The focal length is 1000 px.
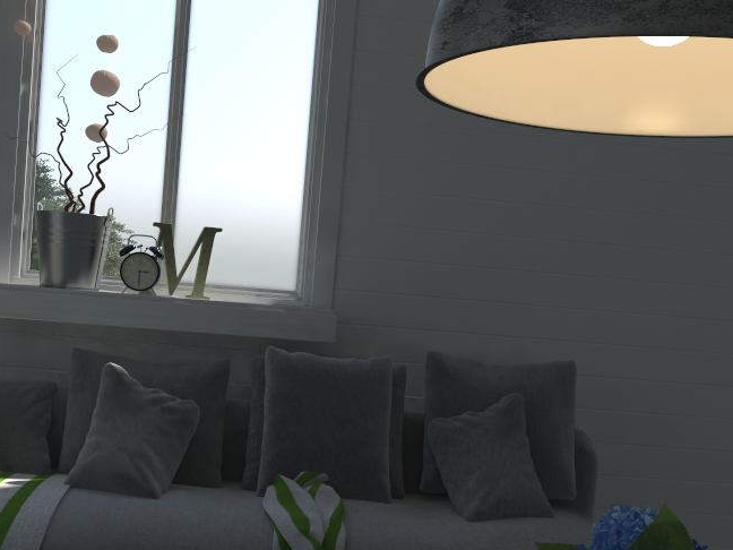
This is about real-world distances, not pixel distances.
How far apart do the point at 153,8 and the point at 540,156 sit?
71.0 inches

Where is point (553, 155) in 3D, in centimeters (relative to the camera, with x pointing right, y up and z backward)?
(83, 52, -452)

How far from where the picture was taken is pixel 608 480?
14.9ft

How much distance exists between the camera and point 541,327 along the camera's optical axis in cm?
451

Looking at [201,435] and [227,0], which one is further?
[227,0]

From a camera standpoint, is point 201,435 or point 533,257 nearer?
point 201,435

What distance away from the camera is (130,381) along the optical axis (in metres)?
3.72

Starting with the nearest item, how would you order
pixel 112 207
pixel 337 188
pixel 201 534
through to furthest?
1. pixel 201 534
2. pixel 112 207
3. pixel 337 188

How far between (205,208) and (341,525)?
1729 mm

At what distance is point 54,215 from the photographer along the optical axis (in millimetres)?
4005

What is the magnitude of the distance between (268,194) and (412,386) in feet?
3.48

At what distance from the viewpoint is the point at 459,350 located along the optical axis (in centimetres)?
447

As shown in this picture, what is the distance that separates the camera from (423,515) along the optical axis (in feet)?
11.8

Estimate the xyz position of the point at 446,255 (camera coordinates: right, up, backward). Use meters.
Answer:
(0.35, 0.09, -4.46)

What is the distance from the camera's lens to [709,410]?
460 centimetres

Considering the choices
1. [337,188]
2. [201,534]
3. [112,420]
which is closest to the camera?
[201,534]

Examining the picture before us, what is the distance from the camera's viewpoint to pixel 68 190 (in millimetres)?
4011

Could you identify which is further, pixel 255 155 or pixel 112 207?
pixel 255 155

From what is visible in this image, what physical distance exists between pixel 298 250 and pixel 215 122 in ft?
2.17

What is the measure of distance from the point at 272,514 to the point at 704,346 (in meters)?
2.32

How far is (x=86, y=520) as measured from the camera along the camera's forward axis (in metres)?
3.13

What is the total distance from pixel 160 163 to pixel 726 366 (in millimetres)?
2700

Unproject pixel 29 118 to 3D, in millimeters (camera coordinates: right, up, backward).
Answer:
(-1439, 669, -4286)
